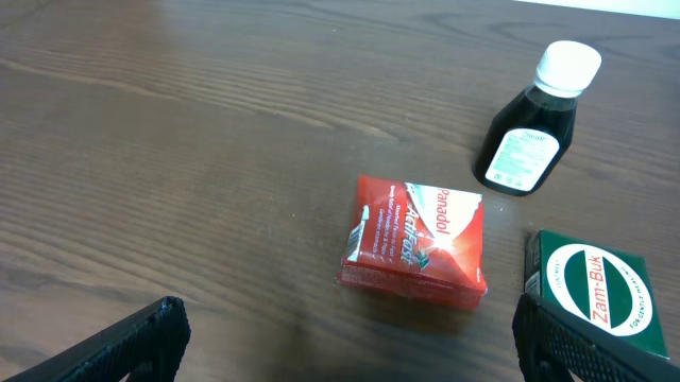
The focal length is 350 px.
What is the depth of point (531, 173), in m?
0.249
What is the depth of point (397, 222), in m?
0.213
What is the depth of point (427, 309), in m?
0.214
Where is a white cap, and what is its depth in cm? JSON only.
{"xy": [570, 63], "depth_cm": 19.6}
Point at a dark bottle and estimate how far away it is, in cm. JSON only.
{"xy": [527, 141], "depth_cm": 23.1}
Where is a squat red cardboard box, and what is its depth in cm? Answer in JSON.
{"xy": [411, 258], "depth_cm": 20.0}
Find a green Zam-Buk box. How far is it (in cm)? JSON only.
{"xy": [587, 276], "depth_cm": 20.1}
